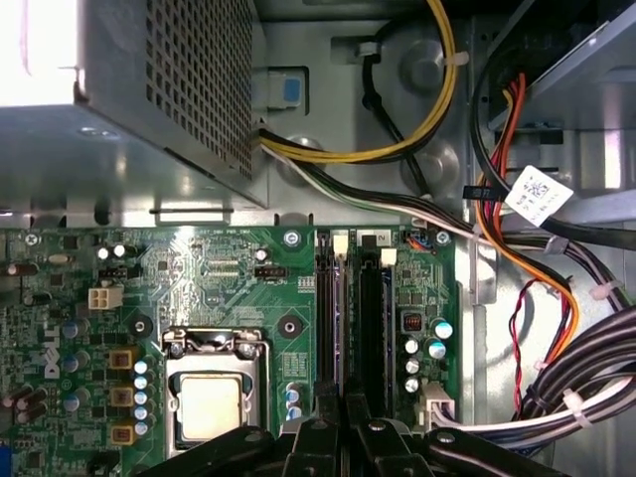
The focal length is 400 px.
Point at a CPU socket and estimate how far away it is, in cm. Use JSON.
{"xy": [217, 367], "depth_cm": 18.8}
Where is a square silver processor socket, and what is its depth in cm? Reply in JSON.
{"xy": [211, 397], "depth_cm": 18.7}
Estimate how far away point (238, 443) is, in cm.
9.6
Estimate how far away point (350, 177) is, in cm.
19.5
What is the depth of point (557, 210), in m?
0.116
